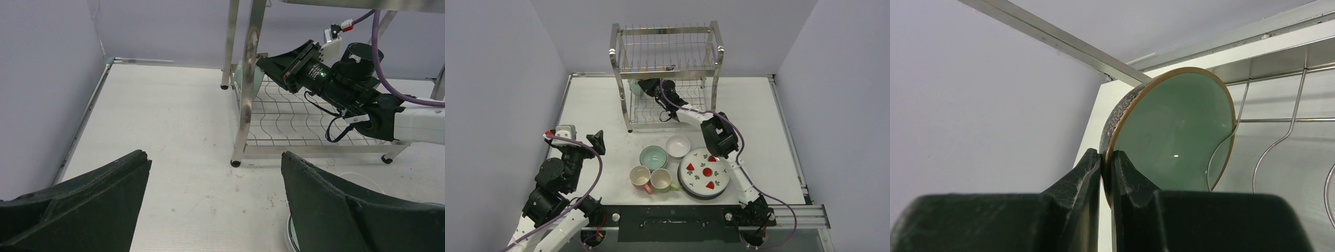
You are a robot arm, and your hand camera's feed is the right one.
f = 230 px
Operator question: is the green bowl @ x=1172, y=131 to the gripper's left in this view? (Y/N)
N

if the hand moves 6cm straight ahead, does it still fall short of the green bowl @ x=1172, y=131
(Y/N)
N

